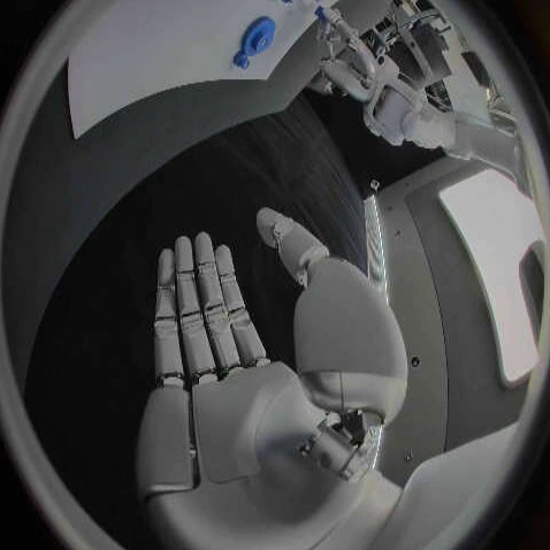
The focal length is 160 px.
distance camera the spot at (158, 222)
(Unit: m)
0.443
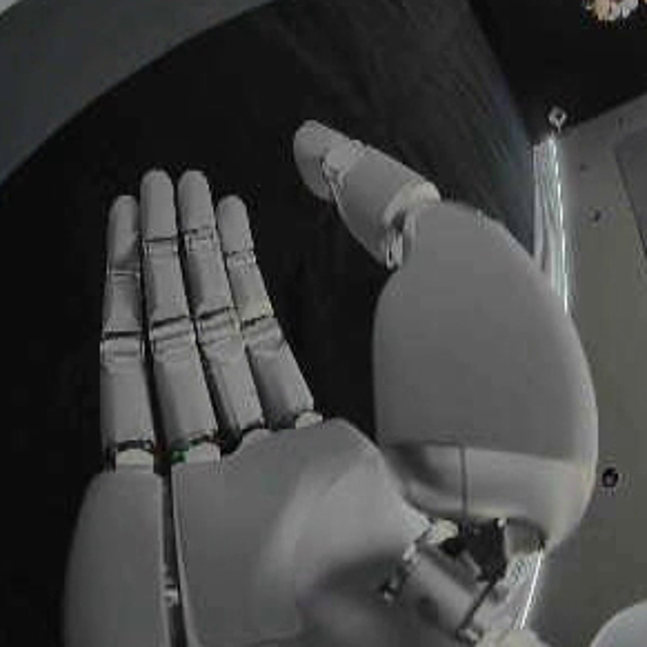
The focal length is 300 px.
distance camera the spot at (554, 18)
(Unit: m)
1.424
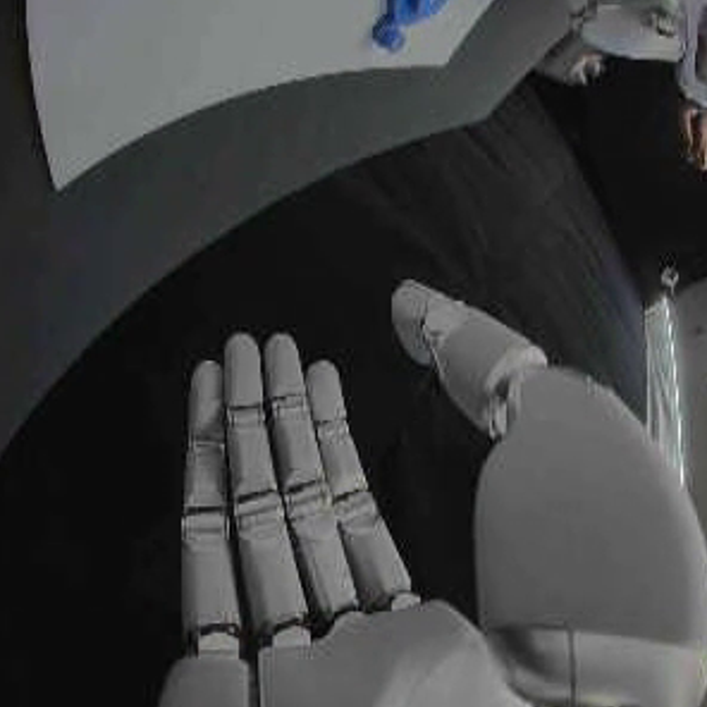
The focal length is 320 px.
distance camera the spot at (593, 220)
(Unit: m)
1.780
